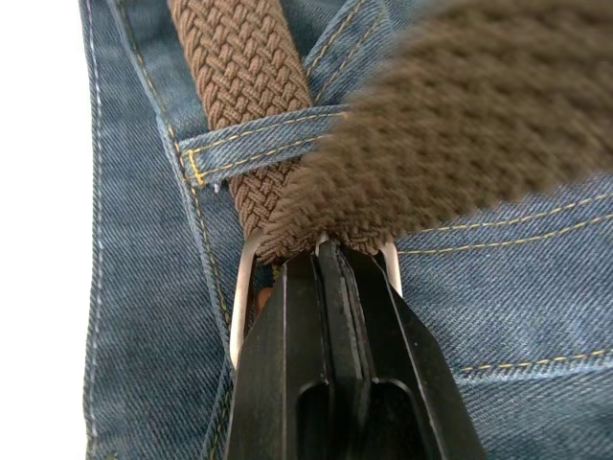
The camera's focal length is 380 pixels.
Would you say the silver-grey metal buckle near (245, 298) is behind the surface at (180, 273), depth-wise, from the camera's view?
No
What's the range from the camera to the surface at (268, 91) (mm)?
~104 millimetres
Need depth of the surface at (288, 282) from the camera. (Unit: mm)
~70 millimetres
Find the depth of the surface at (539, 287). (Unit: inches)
~4 inches
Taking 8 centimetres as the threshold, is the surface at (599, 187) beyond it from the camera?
Yes
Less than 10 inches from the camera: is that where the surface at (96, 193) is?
Yes
